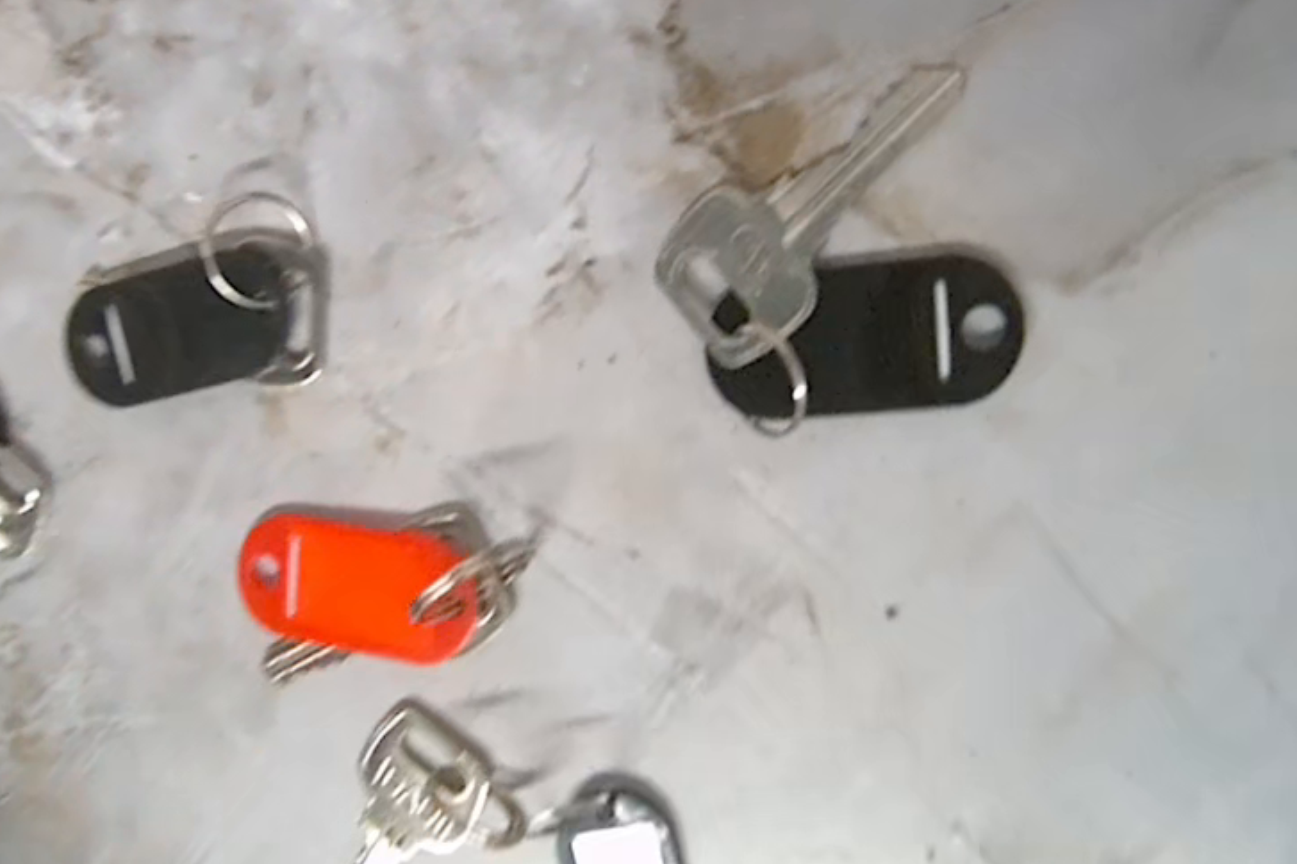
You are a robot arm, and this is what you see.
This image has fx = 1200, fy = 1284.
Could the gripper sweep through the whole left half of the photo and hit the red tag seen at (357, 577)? yes
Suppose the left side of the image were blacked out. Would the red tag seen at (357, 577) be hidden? yes
